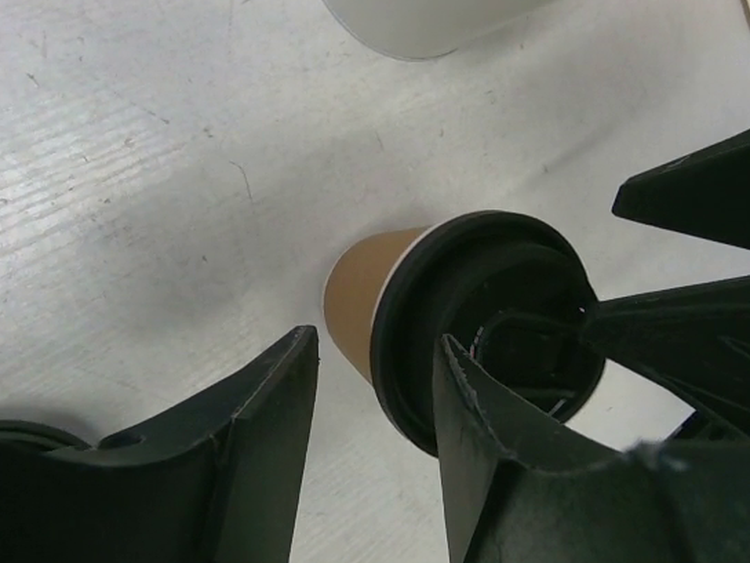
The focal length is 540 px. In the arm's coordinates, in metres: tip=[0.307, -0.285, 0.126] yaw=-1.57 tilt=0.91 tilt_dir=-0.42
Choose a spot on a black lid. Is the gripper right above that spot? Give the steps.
Black lid: at (494, 280)
Going straight down, the gripper lands at: (270, 299)
Offset right in the picture: about 0.042 m
Offset up in the picture: about 0.015 m
Picture right, in the arm's axes = (cos(yaw), sin(yaw)) = (cos(-1.57), sin(-1.57)) = (0.001, -1.000)
Picture up, in the arm's axes = (-sin(yaw), cos(yaw)) = (1.000, 0.001)
Move = offset right * picture right + offset up * picture up = 0.042 * (0.001, -1.000) + 0.015 * (1.000, 0.001) = (0.015, -0.042) m
New position = tip + move = (0.307, -0.285) + (0.015, -0.042) = (0.322, -0.327) m
Distance to move = sqrt(0.015^2 + (-0.042)^2) = 0.045 m
Lined up (within 0.02 m)? 0.045 >= 0.02, so no
